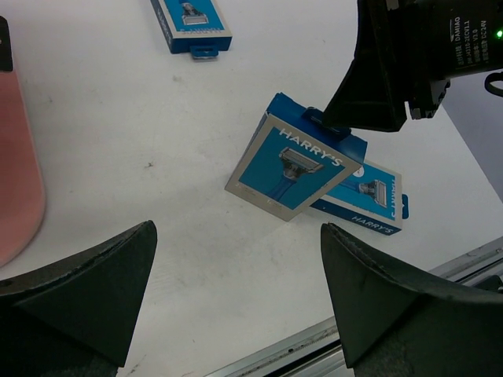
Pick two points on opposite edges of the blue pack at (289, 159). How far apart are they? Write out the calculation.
Actual size ≈ 11.2 cm
Edge pixels: (252, 139), (336, 184)
Size in the image = √((336 - 252)² + (184 - 139)²) = 95 px
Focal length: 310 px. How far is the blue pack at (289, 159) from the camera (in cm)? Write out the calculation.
Depth = focal length × actual size / size in the image = 310 × 11.2 / 95 = 36.5 cm
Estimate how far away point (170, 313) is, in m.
0.382
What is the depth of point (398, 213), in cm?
51.6
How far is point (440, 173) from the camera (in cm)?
64.0
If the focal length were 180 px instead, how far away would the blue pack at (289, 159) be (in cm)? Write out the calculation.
Depth = focal length × actual size / size in the image = 180 × 11.2 / 95 = 21.2 cm
